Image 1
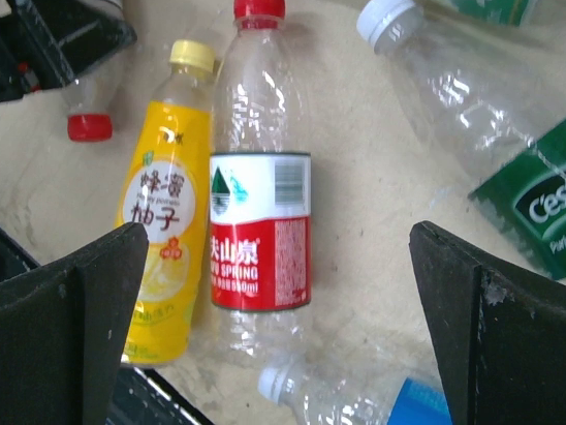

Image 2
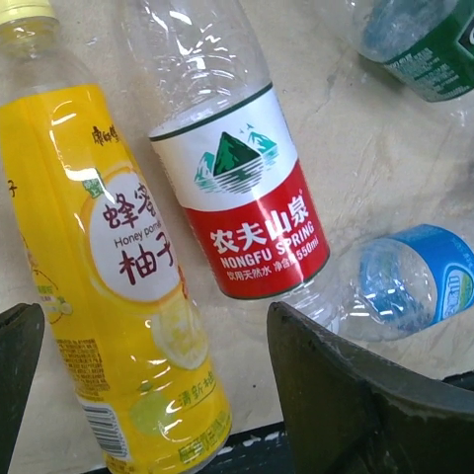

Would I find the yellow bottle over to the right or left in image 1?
Left.

